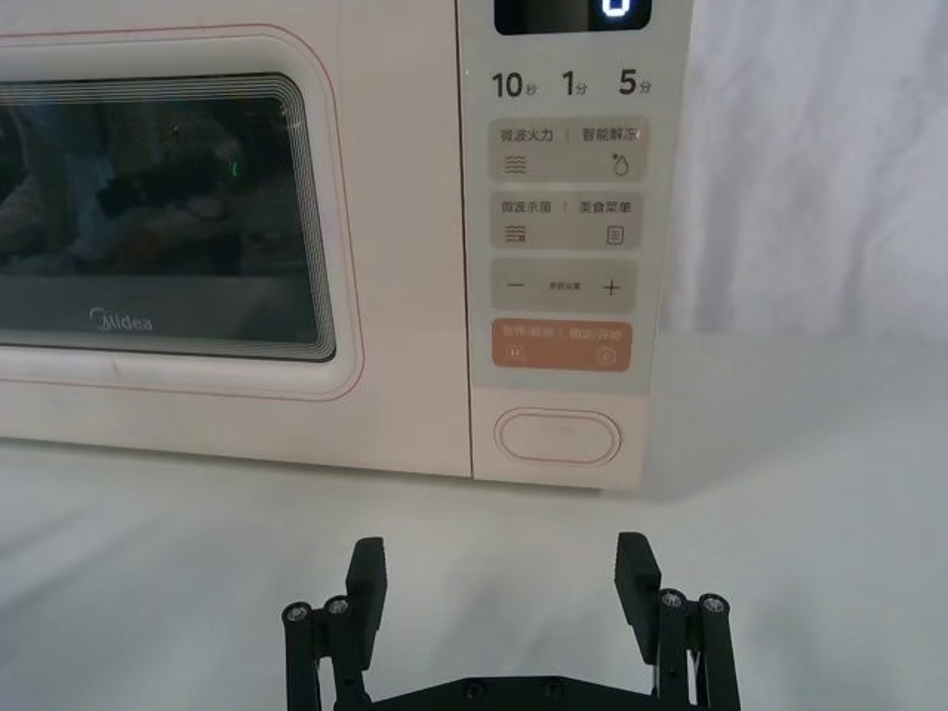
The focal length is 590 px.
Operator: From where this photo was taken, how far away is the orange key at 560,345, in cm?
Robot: Roughly 24.9 centimeters from the viewpoint.
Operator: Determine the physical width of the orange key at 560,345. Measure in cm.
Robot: The orange key at 560,345: about 2.2 centimeters.
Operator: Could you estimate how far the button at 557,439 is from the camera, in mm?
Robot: Its depth is about 269 millimeters.
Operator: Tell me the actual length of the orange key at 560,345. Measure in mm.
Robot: It's about 59 millimeters long.
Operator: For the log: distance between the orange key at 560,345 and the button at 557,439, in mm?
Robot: They're about 47 millimeters apart.
